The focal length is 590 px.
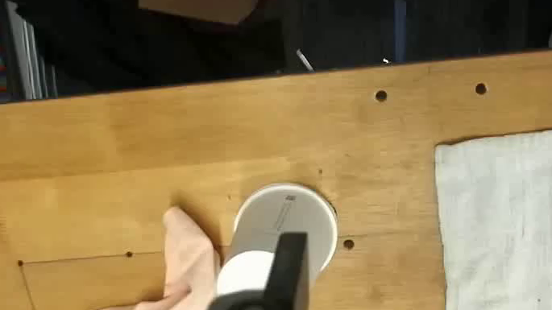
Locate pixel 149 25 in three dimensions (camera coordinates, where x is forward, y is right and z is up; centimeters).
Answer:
(134.5, -27.0, 28.2)

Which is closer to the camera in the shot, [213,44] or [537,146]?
[537,146]

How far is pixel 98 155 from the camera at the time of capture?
0.546 meters

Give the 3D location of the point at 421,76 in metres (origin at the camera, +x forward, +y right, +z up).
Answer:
(0.472, 0.118, 0.064)

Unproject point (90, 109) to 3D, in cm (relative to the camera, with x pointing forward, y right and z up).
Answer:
(53.7, -15.7, 3.9)

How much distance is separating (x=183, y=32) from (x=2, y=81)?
41.6 cm

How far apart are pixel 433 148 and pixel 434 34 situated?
989 mm

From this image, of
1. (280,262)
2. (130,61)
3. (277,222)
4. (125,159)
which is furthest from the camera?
(130,61)

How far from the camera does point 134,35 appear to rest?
1.359 metres

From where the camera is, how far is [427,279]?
1.679 feet

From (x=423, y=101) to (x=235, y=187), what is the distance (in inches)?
7.06

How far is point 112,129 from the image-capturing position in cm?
53.8

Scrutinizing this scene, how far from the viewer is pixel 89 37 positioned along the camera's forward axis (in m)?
1.366

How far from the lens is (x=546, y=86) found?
0.451 meters

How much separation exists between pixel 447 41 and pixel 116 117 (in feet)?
3.445

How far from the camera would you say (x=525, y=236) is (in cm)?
48.1

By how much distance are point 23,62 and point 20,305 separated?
98.7 centimetres

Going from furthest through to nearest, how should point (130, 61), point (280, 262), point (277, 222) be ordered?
point (130, 61)
point (277, 222)
point (280, 262)

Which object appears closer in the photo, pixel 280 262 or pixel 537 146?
pixel 280 262

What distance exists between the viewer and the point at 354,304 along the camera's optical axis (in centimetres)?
53.3

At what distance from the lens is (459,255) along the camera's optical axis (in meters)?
0.498

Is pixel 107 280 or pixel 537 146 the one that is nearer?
pixel 537 146

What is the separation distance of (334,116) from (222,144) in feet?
0.331
